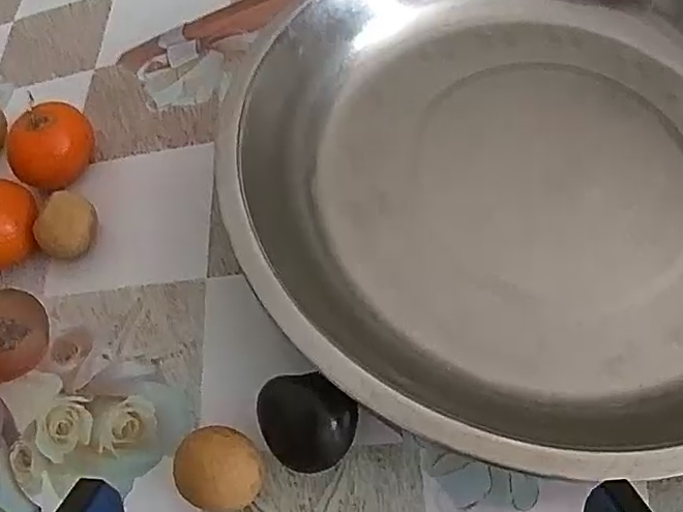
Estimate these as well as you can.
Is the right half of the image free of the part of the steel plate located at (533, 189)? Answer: No.
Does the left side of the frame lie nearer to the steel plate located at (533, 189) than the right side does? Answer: No.
